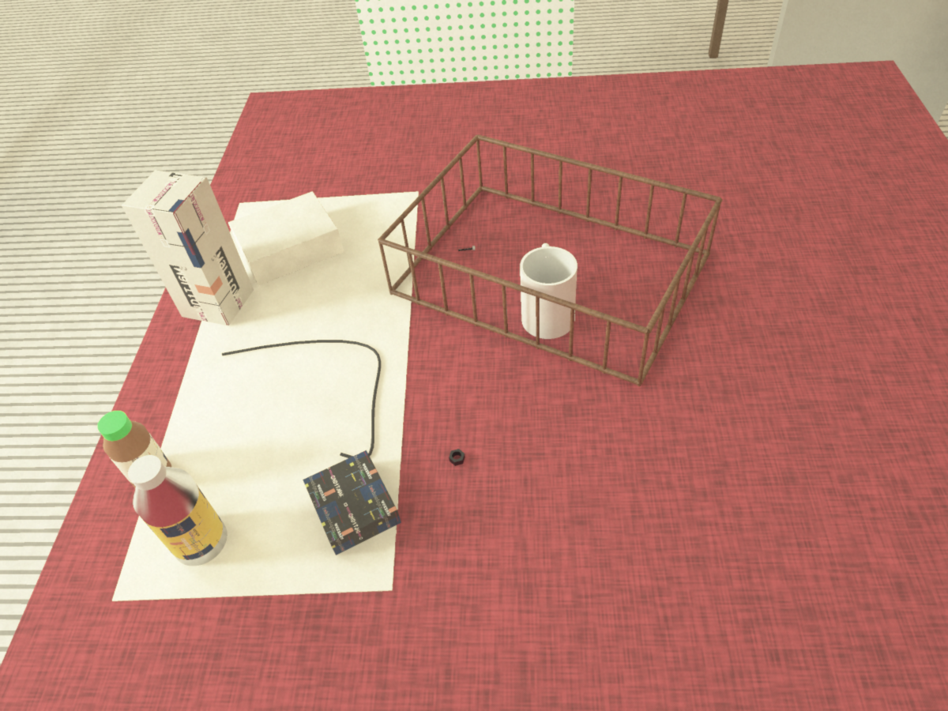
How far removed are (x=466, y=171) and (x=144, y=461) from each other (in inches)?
27.83

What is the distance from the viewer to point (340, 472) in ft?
2.603

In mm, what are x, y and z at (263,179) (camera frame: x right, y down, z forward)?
(-349, -292, 1210)

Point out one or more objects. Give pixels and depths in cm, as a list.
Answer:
- nut (456, 453): 82.9 cm

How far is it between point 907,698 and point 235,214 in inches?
41.52

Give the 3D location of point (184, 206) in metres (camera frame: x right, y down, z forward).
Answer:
(-0.341, -0.175, 0.859)

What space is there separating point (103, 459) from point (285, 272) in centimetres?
34.7

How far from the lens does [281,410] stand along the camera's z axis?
35.04 inches

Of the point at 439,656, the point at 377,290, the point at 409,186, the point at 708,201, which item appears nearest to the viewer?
the point at 439,656

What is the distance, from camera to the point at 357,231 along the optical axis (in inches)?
43.43

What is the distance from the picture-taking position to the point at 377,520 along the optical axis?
0.753m

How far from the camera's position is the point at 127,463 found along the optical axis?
2.572 feet

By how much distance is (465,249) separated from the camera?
3.447ft

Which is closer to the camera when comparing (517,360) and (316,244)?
(517,360)

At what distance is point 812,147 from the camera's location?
116.1cm

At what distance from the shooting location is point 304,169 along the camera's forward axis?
122.0 cm

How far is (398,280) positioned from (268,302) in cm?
18.3

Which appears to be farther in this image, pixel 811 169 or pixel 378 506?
pixel 811 169
